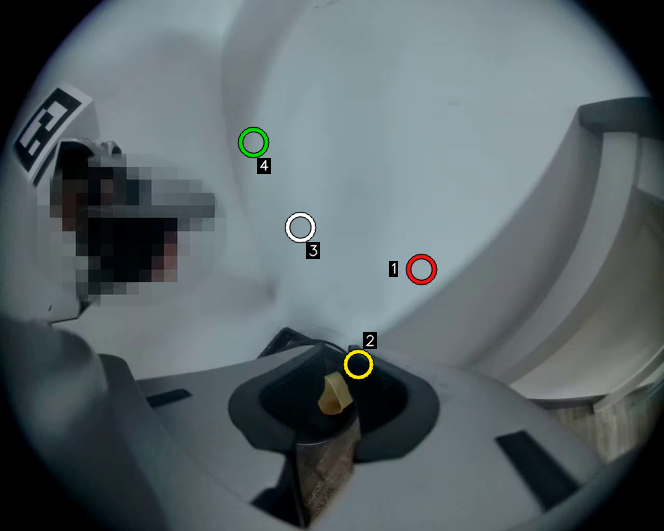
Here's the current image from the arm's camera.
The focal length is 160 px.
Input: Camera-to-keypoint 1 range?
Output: ~0.21 meters.
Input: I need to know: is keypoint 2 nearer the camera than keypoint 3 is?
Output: Yes.
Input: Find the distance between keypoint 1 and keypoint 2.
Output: ~0.18 meters.
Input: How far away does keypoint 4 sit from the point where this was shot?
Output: ~0.23 meters.
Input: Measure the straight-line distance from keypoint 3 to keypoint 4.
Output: ~0.19 meters.
